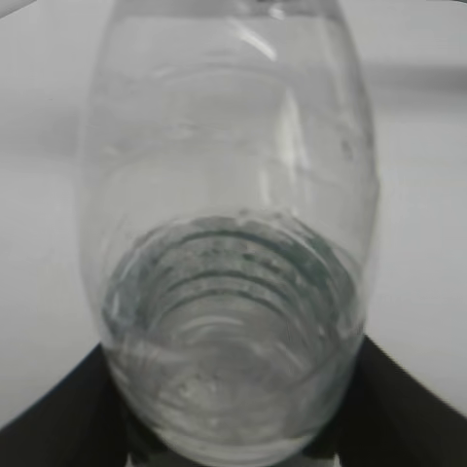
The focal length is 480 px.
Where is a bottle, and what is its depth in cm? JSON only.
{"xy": [229, 184], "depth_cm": 29.1}
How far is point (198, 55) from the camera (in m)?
0.45
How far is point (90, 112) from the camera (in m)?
0.37
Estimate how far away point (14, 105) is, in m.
0.39
